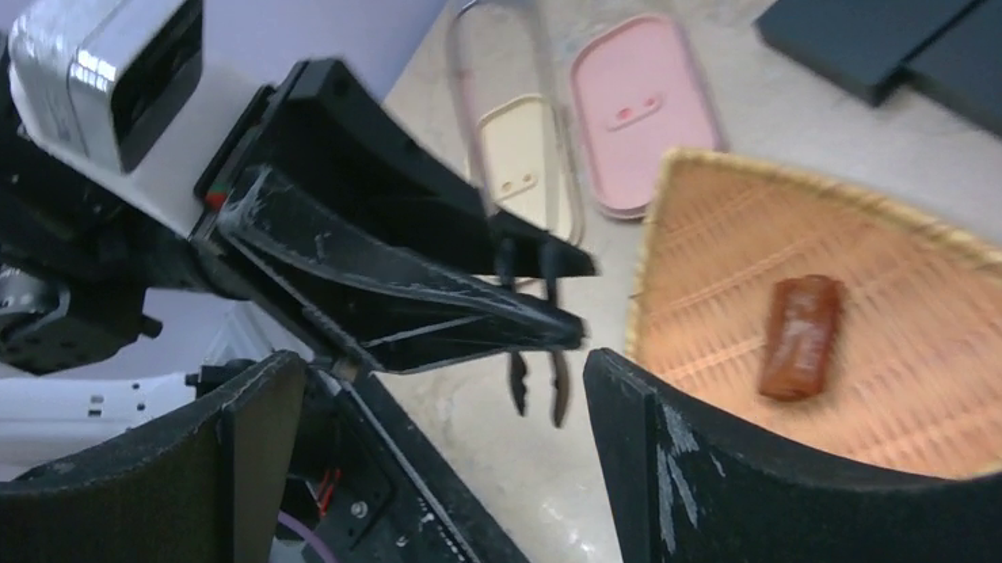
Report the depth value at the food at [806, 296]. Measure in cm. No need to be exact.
33
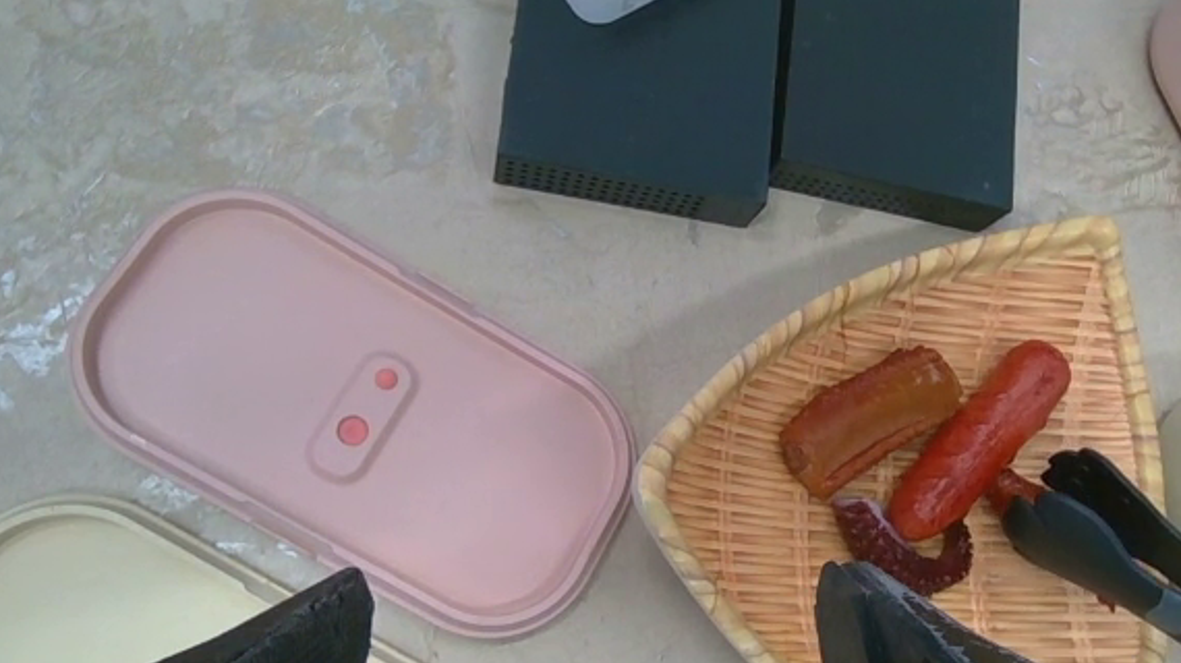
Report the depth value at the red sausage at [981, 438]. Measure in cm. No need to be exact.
33
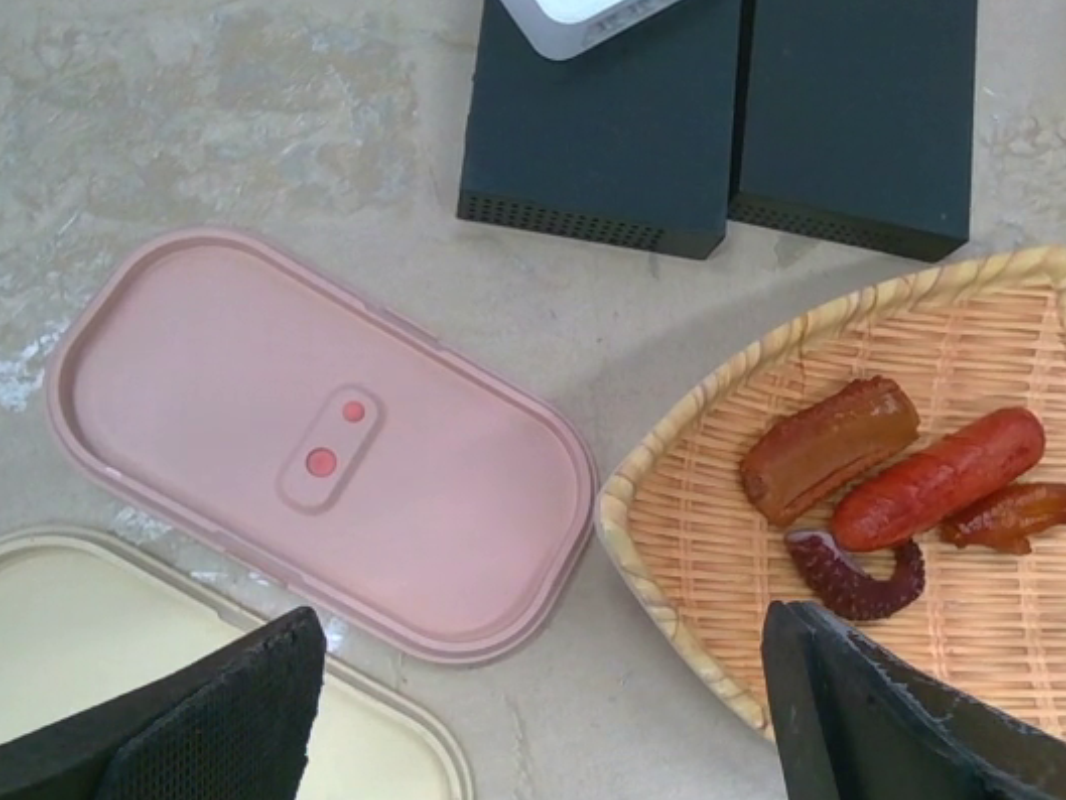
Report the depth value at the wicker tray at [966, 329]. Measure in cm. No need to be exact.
34
